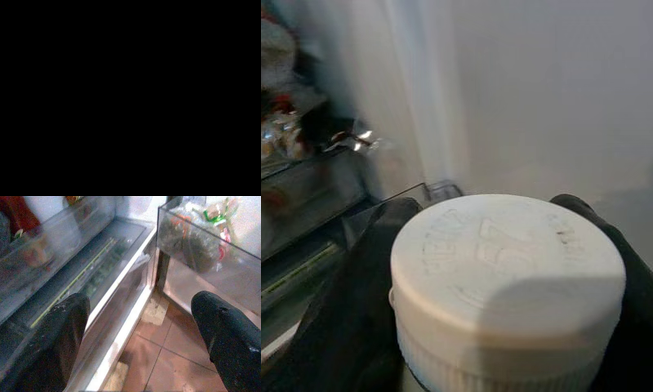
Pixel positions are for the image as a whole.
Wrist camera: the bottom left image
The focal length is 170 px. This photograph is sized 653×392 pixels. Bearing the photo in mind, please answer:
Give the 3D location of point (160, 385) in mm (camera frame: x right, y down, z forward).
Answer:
(103, 340, 618)

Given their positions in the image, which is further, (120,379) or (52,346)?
(120,379)

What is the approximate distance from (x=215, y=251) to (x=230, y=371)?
0.284 meters

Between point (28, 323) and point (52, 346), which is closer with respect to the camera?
point (52, 346)

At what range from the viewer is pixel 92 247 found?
43.1cm

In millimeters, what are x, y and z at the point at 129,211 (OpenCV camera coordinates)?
(-10, -241, 481)

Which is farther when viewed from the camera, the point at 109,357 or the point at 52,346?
the point at 109,357

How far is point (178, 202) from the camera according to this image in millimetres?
372

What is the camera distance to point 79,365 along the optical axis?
370mm

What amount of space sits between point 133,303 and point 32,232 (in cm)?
41.0

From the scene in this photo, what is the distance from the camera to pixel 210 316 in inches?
3.12

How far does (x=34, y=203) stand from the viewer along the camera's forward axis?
0.271 meters

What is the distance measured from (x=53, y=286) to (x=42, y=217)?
0.132m

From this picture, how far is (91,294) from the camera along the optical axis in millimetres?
357

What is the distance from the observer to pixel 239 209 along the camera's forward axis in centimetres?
31.5

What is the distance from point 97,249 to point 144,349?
452 mm

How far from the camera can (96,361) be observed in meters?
0.489
